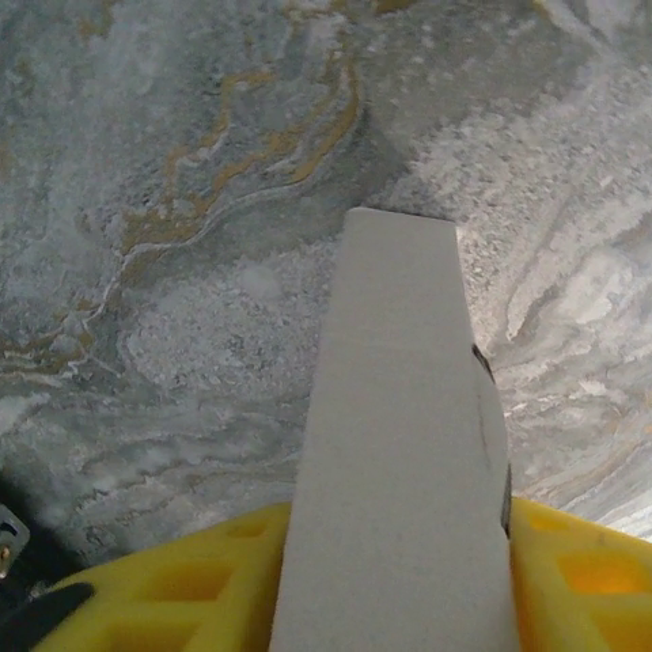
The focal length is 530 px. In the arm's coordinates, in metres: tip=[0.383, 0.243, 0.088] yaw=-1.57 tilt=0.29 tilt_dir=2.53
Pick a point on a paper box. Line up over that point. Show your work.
Paper box: pixel (395, 408)
Spot straight below the gripper: (436, 292)
Gap right in the picture ~ -0.001 m
Gap up in the picture ~ 0.022 m (measured in the arm's xy plane; from this camera angle, the point appears below the landing spot)
Picture right, in the arm's axes = (cos(yaw), sin(yaw)) = (cos(-1.57), sin(-1.57)) = (0.001, -1.000)
Picture up, in the arm's axes = (-sin(yaw), cos(yaw)) = (1.000, 0.001)
Move = gap right * picture right + gap up * picture up = -0.001 * (0.001, -1.000) + 0.022 * (1.000, 0.001) = (0.022, 0.001) m
New position = tip + move = (0.383, 0.243) + (0.022, 0.001) = (0.405, 0.244) m
Length of the move = sqrt(0.022**2 + 0.001**2) = 0.022 m
Lined up before moving (within 0.02 m)? 0.022 >= 0.02, so no
